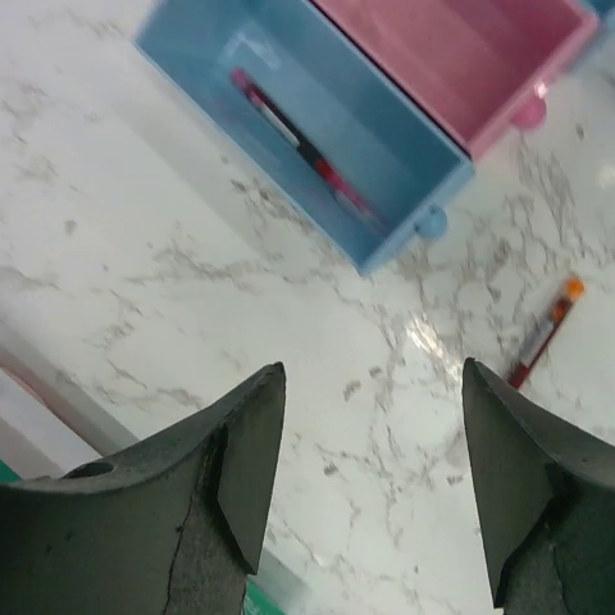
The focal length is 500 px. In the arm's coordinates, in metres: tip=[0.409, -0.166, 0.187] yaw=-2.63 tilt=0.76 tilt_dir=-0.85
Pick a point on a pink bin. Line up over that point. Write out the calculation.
Pink bin: at (477, 60)
Where the gripper would land: (430, 301)
Offset right in the picture ≈ 0.027 m
Offset up in the picture ≈ 0.140 m
Picture right, in the arm's axes = (cos(yaw), sin(yaw)) = (cos(-2.63), sin(-2.63)) = (-0.872, -0.490)
Picture up, in the arm's axes = (-sin(yaw), cos(yaw)) = (0.490, -0.872)
Move = offset right × picture right + offset up × picture up = 0.027 × (-0.872, -0.490) + 0.140 × (0.490, -0.872) = (0.045, -0.135) m
Goal = tip + move = (0.409, -0.166) + (0.045, -0.135) = (0.454, -0.301) m
Distance to move = √(0.045² + (-0.135)²) = 0.142 m
Lined up to begin with (within 0.02 m)? 0.142 ≥ 0.02, so no
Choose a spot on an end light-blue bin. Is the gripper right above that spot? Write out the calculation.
End light-blue bin: at (397, 159)
Where the gripper would land: (430, 301)
Offset right in the picture ≈ -0.019 m
Offset up in the picture ≈ 0.086 m
Picture right, in the arm's axes = (cos(yaw), sin(yaw)) = (cos(-2.63), sin(-2.63)) = (-0.872, -0.490)
Picture up, in the arm's axes = (-sin(yaw), cos(yaw)) = (0.490, -0.872)
Move = offset right × picture right + offset up × picture up = -0.019 × (-0.872, -0.490) + 0.086 × (0.490, -0.872) = (0.059, -0.066) m
Goal = tip + move = (0.409, -0.166) + (0.059, -0.066) = (0.468, -0.232) m
Distance to move = √(0.059² + (-0.066)²) = 0.089 m
Lined up (within 0.02 m)? 0.089 ≥ 0.02, so no
